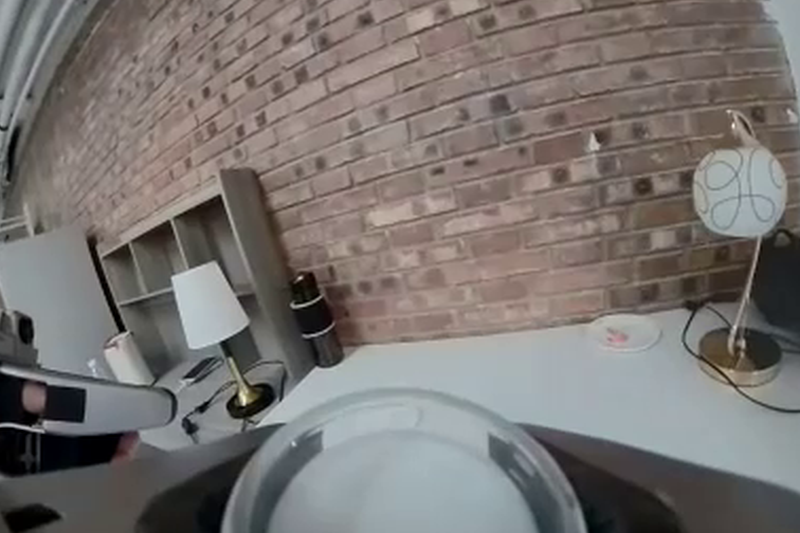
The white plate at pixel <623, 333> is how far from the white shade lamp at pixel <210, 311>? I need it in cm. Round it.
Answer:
approximately 90cm
